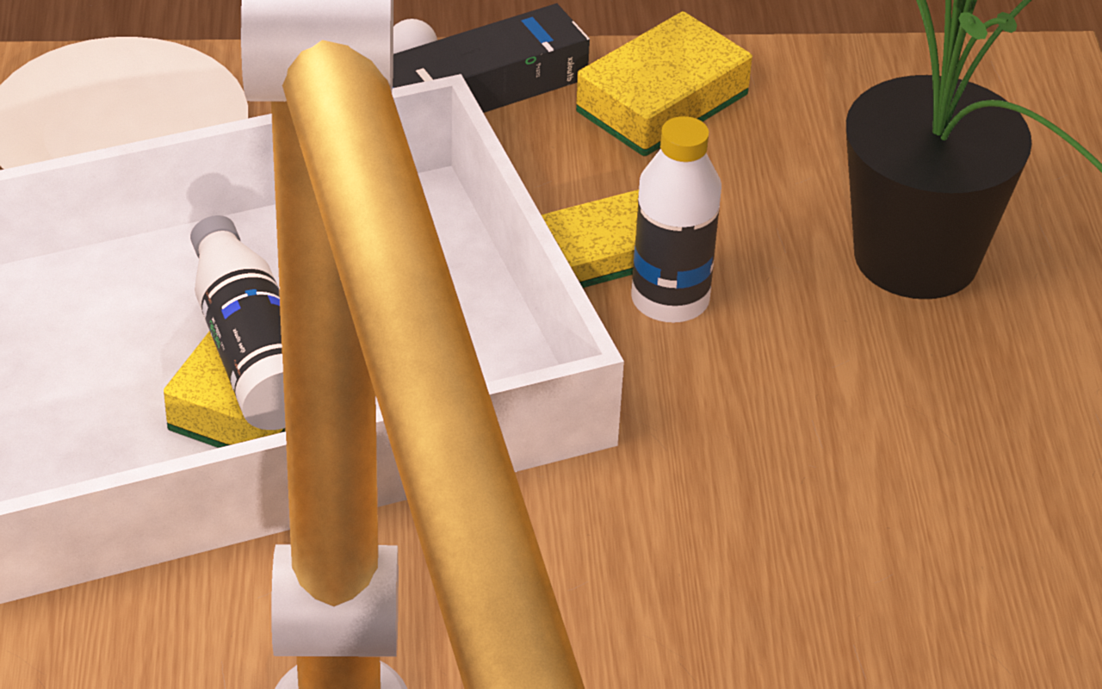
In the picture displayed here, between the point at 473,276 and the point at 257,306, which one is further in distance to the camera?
the point at 473,276

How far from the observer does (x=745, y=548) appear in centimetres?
155.8

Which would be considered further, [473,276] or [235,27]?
[235,27]

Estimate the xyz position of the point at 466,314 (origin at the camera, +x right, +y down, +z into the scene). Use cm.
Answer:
(-5.6, -2.0, 169.5)

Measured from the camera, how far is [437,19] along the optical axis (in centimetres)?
297.0

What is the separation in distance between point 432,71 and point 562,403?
0.35 metres

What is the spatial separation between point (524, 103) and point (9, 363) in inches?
17.21

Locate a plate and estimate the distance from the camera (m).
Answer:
(111, 97), 1.845 m

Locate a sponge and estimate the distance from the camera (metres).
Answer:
(662, 81), 1.826 metres

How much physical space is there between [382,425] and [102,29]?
152.6 centimetres

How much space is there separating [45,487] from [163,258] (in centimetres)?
21.7

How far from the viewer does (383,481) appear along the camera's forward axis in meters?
1.56

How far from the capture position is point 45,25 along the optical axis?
293.7 centimetres

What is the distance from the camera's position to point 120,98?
1.84 metres

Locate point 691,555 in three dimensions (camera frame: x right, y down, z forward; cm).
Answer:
(8.6, 12.9, 155.2)

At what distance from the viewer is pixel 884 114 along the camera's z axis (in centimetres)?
169.0

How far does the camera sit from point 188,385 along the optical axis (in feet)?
5.21

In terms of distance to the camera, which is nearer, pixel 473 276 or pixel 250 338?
pixel 250 338

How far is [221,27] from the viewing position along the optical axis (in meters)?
2.94
